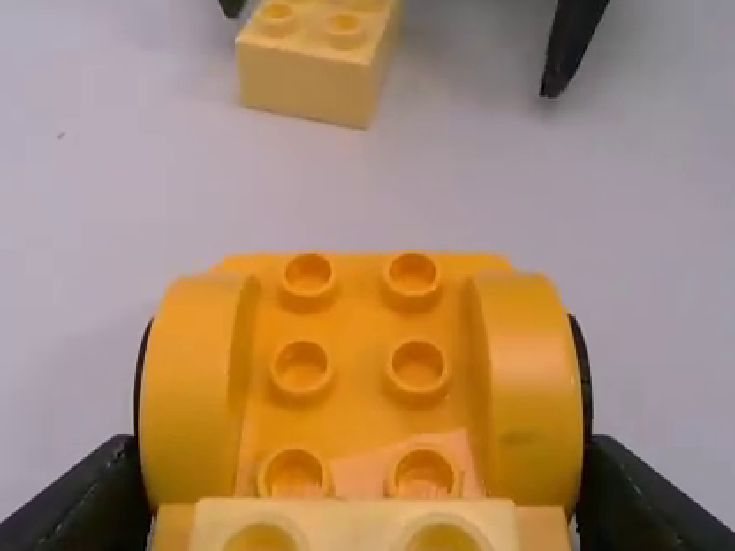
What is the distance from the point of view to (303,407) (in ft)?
0.307

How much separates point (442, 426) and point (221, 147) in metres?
0.094

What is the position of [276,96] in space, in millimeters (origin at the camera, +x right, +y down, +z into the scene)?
(-22, -43, 164)

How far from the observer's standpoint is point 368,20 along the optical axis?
6.38 inches

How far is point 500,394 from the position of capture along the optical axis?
0.085 meters

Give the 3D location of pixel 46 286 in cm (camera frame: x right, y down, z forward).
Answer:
(-6.1, 0.2, 13.1)

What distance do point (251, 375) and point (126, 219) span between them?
6.2 cm

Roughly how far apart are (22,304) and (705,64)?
18.6cm

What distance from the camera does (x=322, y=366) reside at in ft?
0.320

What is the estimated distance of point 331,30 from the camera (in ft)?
0.503

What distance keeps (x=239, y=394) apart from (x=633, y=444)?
0.070 m

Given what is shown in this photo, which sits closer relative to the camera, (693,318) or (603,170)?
(693,318)

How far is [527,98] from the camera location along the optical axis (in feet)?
0.584

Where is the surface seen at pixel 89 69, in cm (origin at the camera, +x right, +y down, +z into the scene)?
(-7.2, -5.3, 17.2)

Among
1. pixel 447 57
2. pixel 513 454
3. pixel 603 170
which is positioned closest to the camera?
pixel 513 454

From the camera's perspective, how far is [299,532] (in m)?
0.065

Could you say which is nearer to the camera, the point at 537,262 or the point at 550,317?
the point at 550,317

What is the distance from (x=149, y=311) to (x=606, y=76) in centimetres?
13.6

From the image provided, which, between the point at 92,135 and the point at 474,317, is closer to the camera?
the point at 474,317

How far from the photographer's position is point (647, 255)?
14.8 centimetres

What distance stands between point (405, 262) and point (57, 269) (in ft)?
0.234

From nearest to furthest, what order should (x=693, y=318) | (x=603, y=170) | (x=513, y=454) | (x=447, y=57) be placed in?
(x=513, y=454)
(x=693, y=318)
(x=603, y=170)
(x=447, y=57)

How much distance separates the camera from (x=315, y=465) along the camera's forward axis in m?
0.086
